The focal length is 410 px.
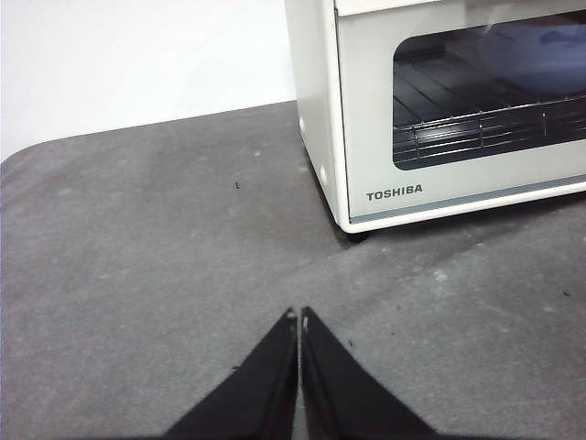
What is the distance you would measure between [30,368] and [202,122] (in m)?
0.457

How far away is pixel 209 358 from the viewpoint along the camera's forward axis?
0.871 ft

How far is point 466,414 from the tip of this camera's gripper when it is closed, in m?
0.145

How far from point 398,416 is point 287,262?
10.66 inches

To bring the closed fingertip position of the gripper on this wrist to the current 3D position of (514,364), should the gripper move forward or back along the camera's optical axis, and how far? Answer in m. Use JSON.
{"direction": "forward", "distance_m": 0.115}

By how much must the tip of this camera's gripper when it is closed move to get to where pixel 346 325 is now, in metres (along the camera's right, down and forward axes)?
(0.030, 0.040, 0.152)

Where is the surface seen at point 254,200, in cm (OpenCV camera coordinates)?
(-4.8, -2.1, 43.0)

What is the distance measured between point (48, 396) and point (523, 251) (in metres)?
0.339

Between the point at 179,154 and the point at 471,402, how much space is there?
459mm

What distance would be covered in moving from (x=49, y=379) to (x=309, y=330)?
0.243 m

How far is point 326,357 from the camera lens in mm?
89

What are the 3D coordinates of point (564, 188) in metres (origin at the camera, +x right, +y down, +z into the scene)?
(0.206, -0.025, 0.327)

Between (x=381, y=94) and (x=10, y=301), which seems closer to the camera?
(x=381, y=94)

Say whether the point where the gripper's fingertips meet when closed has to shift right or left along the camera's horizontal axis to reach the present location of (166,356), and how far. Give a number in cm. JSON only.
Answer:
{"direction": "left", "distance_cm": 8.8}

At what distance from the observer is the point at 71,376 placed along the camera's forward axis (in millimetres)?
267

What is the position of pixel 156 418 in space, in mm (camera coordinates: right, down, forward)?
(-81, 111, 235)

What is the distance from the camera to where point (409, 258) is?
0.323m

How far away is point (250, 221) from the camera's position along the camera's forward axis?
15.60 inches

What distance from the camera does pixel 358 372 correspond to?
0.082m

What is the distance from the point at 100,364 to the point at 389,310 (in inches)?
7.63

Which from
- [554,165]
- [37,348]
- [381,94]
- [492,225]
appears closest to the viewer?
[381,94]

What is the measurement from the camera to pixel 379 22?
24.1 cm

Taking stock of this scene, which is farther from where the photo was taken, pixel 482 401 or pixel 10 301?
pixel 10 301

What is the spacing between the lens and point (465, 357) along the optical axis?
245 millimetres

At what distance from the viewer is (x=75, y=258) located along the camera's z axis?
378 mm

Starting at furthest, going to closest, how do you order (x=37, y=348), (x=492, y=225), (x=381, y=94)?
(x=492, y=225) > (x=37, y=348) > (x=381, y=94)

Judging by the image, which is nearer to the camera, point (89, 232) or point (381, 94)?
point (381, 94)
